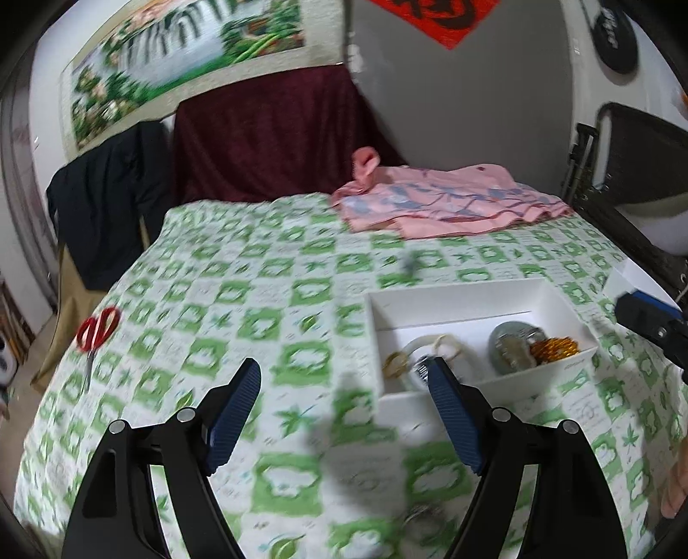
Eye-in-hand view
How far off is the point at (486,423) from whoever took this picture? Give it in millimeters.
67
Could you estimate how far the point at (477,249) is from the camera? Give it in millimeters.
329
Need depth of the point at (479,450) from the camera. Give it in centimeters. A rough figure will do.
6
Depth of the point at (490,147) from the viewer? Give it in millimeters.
627
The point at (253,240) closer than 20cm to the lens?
no
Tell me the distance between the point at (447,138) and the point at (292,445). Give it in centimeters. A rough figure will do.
80
